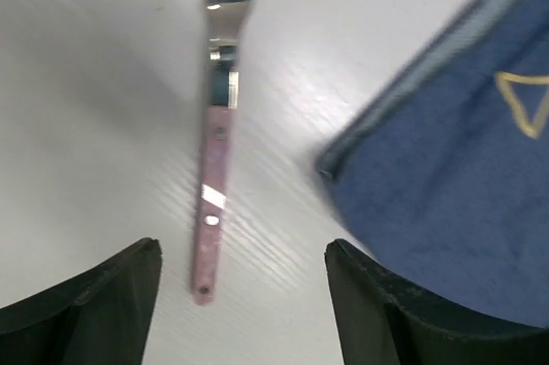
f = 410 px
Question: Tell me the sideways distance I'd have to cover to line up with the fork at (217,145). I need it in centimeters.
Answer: 1.4cm left.

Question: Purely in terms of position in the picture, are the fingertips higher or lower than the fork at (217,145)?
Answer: Lower.

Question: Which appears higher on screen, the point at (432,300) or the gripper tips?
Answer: The gripper tips.

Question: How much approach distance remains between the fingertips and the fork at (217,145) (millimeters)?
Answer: 61mm.

